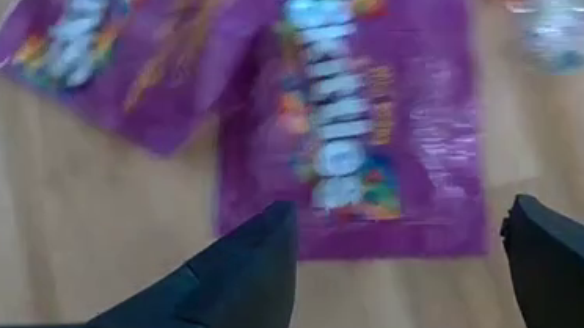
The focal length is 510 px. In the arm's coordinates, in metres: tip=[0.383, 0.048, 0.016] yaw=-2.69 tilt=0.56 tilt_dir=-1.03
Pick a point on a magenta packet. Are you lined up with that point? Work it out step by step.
Magenta packet: at (347, 140)
Where the gripper would land: (402, 223)
Error right in the image ~ -0.014 m
Error up in the image ~ 0.021 m
Image right, in the arm's axes = (cos(yaw), sin(yaw)) = (cos(-2.69), sin(-2.69)) = (-0.900, -0.436)
Image up, in the arm's axes = (-sin(yaw), cos(yaw)) = (0.436, -0.900)
Move = error right * image right + error up * image up = -0.014 * (-0.900, -0.436) + 0.021 * (0.436, -0.900) = (0.022, -0.013) m
Target = tip + move = (0.383, 0.048) + (0.022, -0.013) = (0.405, 0.035) m
Distance to move = sqrt(0.022**2 + (-0.013)**2) = 0.026 m
Lined up (within 0.02 m)? 0.026 >= 0.02, so no
